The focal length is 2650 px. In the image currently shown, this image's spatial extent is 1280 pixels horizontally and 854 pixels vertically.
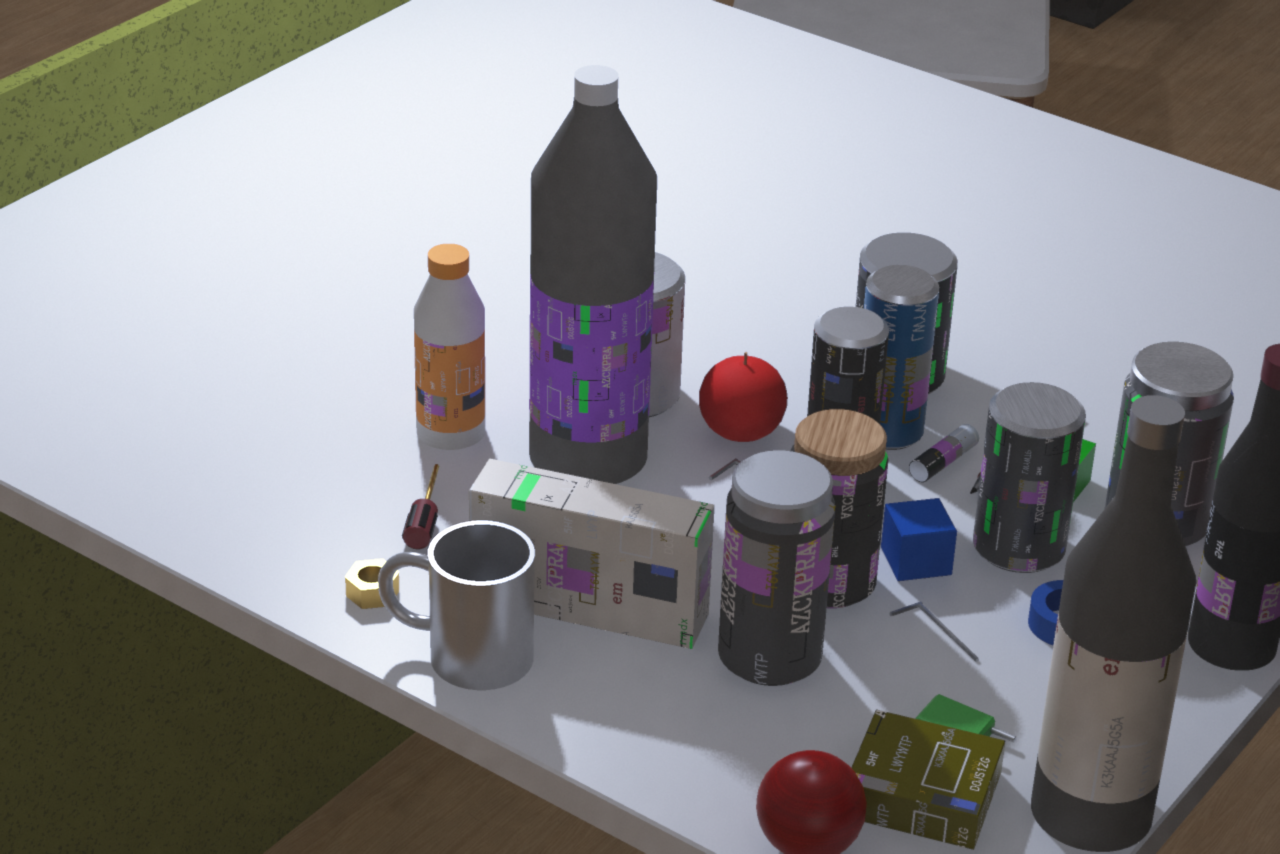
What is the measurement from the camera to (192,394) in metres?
2.017

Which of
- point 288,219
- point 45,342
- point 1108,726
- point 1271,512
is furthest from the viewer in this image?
point 288,219

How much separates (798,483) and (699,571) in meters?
0.108

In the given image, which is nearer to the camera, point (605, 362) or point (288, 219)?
point (605, 362)

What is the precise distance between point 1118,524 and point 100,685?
1.348 m

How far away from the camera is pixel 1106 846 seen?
162.6cm

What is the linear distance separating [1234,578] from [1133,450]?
28.0 centimetres

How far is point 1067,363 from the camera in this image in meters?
2.089

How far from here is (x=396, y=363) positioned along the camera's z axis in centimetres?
206.1

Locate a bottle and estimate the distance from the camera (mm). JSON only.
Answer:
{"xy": [449, 353], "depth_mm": 1918}

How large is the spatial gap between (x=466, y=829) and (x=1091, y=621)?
154.3 centimetres

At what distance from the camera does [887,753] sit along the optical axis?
5.431 feet

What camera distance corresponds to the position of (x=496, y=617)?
5.600ft

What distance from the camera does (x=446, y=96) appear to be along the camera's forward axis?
7.993 ft

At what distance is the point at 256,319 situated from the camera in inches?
83.02

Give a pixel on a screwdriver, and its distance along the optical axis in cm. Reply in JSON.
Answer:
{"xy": [421, 518], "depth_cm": 185.9}

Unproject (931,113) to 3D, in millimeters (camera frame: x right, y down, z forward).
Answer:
(267, -288, 2436)

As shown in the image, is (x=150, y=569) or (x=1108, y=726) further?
(x=150, y=569)

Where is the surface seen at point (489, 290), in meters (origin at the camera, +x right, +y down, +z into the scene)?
(-0.122, -0.111, 2.155)
